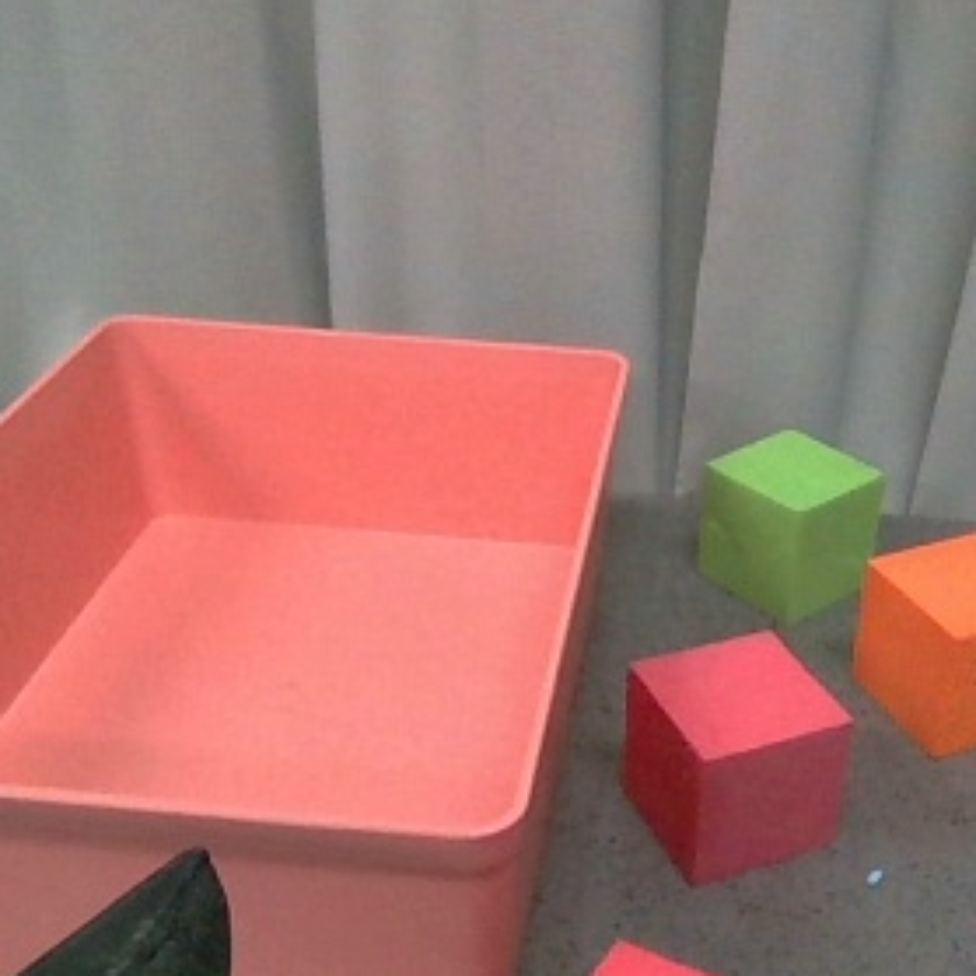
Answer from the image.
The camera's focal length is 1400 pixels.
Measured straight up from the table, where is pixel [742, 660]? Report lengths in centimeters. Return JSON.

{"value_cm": 5.9}

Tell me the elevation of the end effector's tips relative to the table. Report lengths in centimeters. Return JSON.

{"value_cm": 27.4}

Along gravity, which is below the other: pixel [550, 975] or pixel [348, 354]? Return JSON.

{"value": "pixel [550, 975]"}

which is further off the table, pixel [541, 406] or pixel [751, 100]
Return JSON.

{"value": "pixel [751, 100]"}

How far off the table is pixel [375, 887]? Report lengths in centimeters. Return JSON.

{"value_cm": 8.0}

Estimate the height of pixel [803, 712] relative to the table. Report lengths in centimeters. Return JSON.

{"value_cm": 6.0}

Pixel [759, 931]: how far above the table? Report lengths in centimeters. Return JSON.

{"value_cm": 0.0}

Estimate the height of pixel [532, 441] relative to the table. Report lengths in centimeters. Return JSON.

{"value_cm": 5.9}

